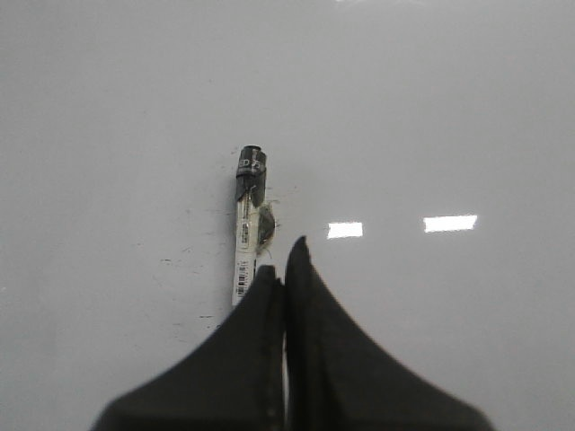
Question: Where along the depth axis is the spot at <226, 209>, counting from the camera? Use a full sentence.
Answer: The spot at <226, 209> appears at a camera distance of 33.9 centimeters.

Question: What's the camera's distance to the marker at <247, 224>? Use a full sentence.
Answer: The camera sees the marker at <247, 224> at a depth of 30.9 centimeters.

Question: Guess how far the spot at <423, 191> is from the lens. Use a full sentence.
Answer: The estimated depth of the spot at <423, 191> from the camera is 33.6 centimeters.

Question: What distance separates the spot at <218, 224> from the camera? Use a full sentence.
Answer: Seen from the camera, the spot at <218, 224> lies at a depth of 33.7 centimeters.

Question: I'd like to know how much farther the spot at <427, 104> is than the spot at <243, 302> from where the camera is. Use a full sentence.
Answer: The depth gap between the spot at <243, 302> and the farther spot at <427, 104> is 24.6 centimeters.

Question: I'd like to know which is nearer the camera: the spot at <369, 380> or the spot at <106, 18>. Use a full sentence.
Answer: Between the spot at <369, 380> and the spot at <106, 18>, the one closer to the camera is the spot at <369, 380>.

